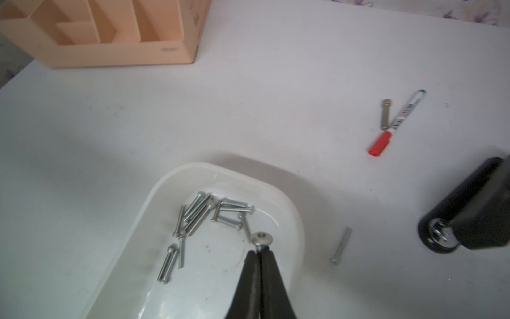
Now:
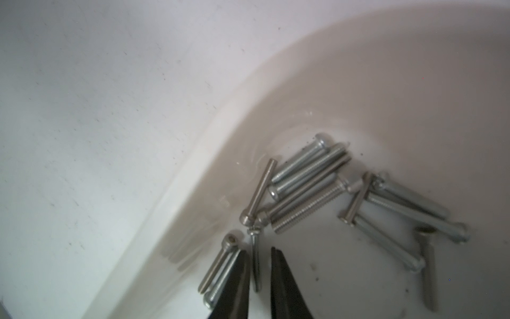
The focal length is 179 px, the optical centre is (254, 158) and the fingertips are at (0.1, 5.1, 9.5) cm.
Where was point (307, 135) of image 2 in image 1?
[196, 193]
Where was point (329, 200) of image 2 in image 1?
[206, 214]
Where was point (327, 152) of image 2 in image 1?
[204, 197]
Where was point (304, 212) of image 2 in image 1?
[198, 223]
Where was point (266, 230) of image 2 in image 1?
[185, 237]
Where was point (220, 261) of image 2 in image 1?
[167, 260]
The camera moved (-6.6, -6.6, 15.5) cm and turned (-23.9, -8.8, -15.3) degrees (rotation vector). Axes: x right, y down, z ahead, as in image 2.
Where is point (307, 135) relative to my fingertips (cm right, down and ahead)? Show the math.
In image 1: (196, 193)
Lens distortion: small
Corrected for the turn = (196, 193) rotated by (23.9, 8.8, 15.3) degrees = (227, 105)
Parallax in x = 227 - 307 = -80 px
Pixels from centre = 227 - 254 = -27 px
Depth = (focal length * move right - pixels from centre * move ahead) / parallax = (179 * (-6.6) - (-27) * 15.5) / (-80) = (-1181.4 - (-418.5)) / (-80) = -762.9 / (-80) = 9.5 cm
Right of the camera = (x - centre x) * depth / focal length = (307 - 254) * 9.5 / 179 = 2.8 cm
Down from the camera = (y - centre y) * depth / focal length = (135 - 158) * 9.5 / 179 = -1.2 cm
Offset = (right, down, depth) - fingertips = (2.8, -1.2, 9.5) - (0.1, 5.1, 9.5) = (2.7, -6.3, 0.0) cm
Would closing now pinch that exact spot? no
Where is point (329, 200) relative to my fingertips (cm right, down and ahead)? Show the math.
In image 1: (206, 214)
Lens distortion: small
Corrected for the turn = (206, 214) rotated by (23.9, 8.8, 15.3) degrees = (233, 128)
Parallax in x = 233 - 329 = -96 px
Pixels from centre = 233 - 254 = -21 px
Depth = (focal length * move right - pixels from centre * move ahead) / parallax = (179 * (-6.6) - (-21) * 15.5) / (-96) = (-1181.4 - (-325.5)) / (-96) = -855.9 / (-96) = 8.9 cm
Right of the camera: about 3.7 cm
Down from the camera: about 1.9 cm
Offset = (right, down, depth) - fingertips = (3.7, 1.9, 8.9) - (0.1, 5.1, 9.5) = (3.6, -3.2, -0.6) cm
Would closing now pinch that exact spot? no
